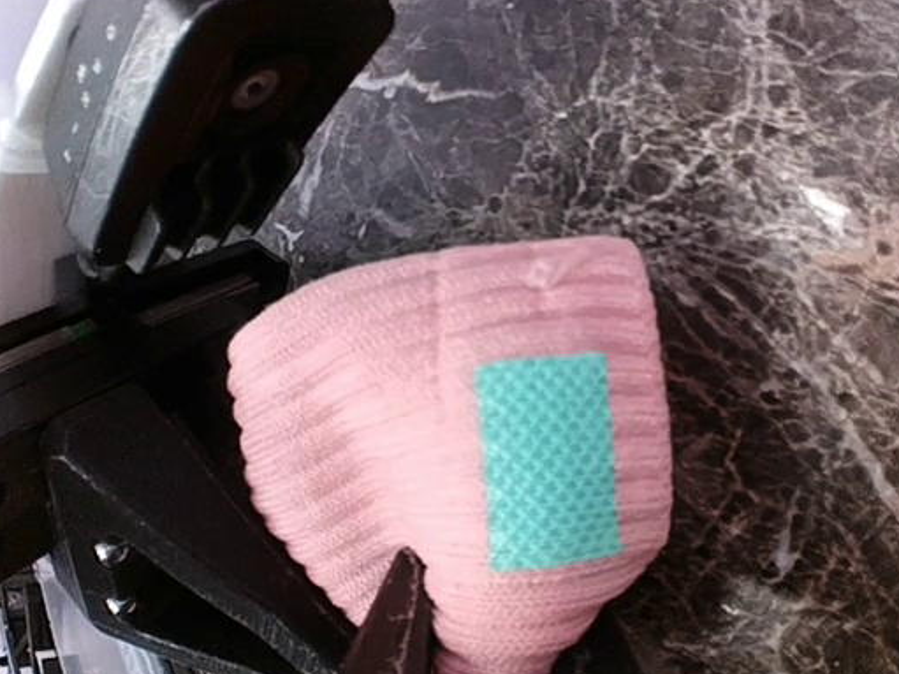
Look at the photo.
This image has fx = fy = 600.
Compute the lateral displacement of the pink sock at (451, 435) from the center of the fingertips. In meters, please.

Left: 0.005 m

